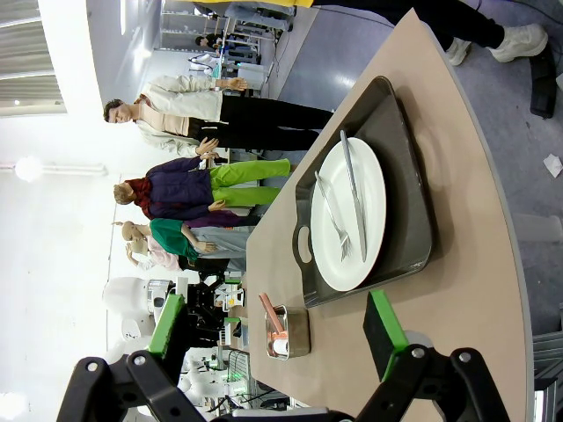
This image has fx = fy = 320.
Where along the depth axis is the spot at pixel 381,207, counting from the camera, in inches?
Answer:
17.0
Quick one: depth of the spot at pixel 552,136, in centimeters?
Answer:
78.5
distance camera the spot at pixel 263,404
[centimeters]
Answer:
204.1
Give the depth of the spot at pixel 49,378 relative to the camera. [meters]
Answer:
3.369
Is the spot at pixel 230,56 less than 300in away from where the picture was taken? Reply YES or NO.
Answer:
YES
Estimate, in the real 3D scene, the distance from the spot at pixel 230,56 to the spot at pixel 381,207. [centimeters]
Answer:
463.1
